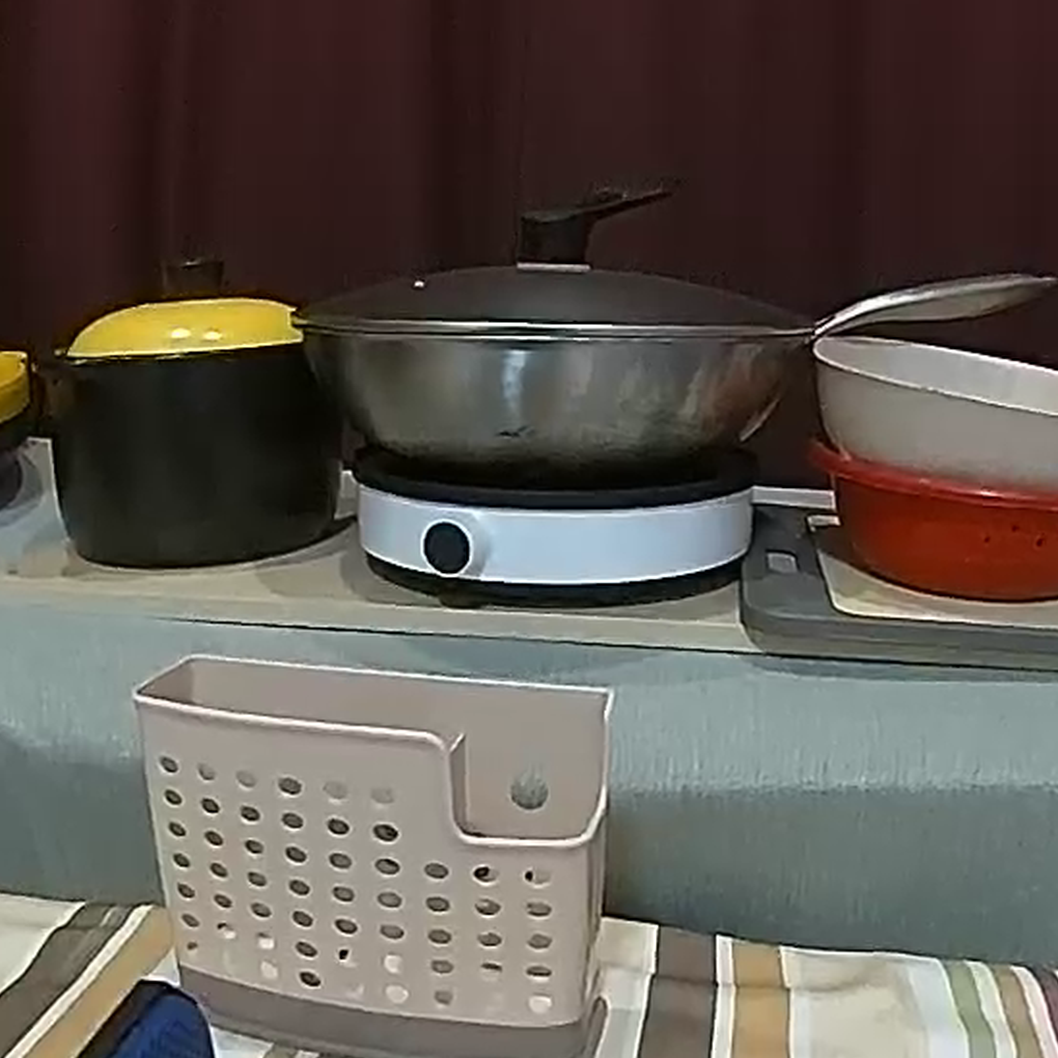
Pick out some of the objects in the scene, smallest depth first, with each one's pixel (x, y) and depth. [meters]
black wok with lid: [549, 361]; 0.604 m
white induction cooker: [425, 529]; 0.655 m
black pot: [192, 433]; 0.708 m

